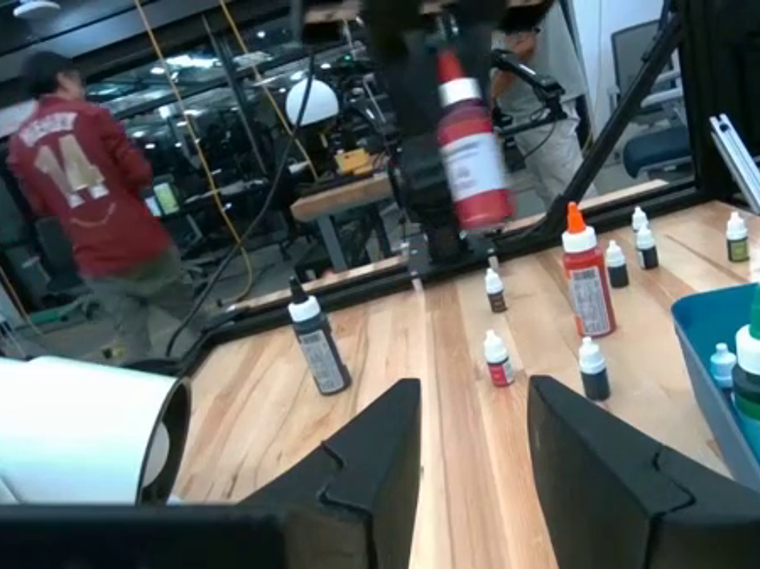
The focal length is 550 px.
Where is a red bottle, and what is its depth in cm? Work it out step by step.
Pixel: (470, 151)
Edges: (447, 49), (489, 228)
Size in the image = sqrt((489 - 447)**2 + (228 - 49)**2) = 184 px
Real size ~ 11.9 cm
Depth = focal length * real size / size in the image = 550 * 11.9 / 184 = 35.6 cm
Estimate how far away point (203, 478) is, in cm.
46.5
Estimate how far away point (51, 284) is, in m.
3.501
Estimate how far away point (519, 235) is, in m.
0.751
